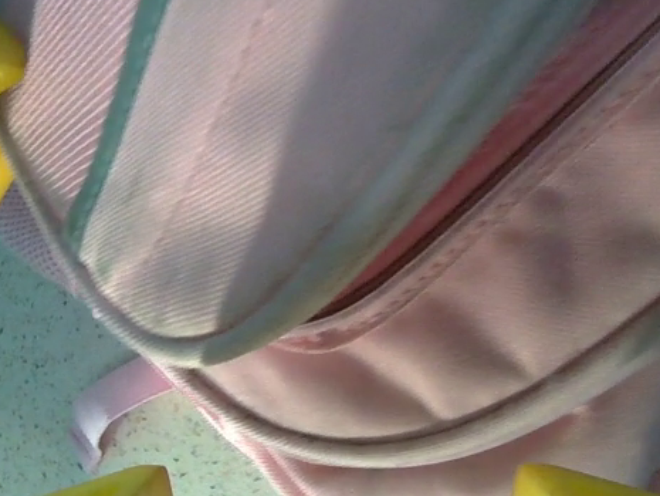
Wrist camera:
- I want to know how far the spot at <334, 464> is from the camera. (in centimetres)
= 11.5
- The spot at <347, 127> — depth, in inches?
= 3.8
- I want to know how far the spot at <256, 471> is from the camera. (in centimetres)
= 23.3
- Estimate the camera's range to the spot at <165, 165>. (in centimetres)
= 11.8
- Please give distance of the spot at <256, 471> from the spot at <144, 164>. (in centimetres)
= 16.0
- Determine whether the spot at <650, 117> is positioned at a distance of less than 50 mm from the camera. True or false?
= False.
